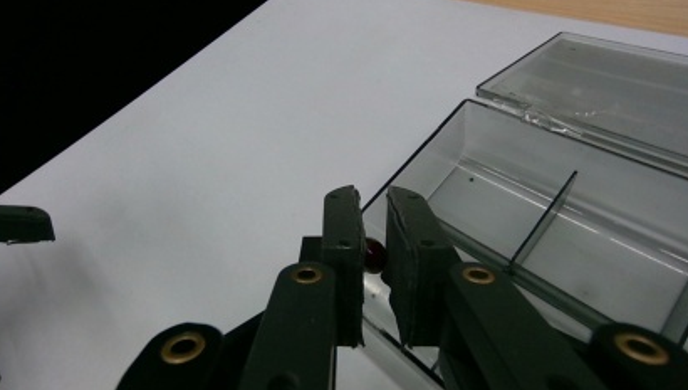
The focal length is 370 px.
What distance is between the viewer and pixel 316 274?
7.1 centimetres

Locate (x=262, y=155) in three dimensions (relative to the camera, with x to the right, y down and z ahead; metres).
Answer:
(-0.061, -0.030, 0.274)

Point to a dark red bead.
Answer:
(373, 254)

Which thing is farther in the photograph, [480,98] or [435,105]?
[435,105]

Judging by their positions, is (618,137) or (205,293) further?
(205,293)

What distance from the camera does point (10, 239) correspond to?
21.4 centimetres

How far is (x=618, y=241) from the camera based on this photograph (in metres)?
0.174

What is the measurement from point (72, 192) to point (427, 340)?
33.8 centimetres

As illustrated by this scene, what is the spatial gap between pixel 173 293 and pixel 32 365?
92 millimetres

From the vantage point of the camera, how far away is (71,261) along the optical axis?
25.9 cm

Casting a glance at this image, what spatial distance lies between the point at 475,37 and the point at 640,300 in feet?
0.717

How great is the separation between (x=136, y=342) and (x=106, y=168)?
173mm

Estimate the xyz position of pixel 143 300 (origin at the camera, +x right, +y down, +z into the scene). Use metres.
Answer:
(-0.124, 0.065, 0.224)

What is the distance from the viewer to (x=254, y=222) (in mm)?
238

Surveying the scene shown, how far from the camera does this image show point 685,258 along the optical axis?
163 mm

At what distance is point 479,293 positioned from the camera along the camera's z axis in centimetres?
6.4

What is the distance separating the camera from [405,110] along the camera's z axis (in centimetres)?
26.4

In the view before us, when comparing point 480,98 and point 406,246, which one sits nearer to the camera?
point 406,246
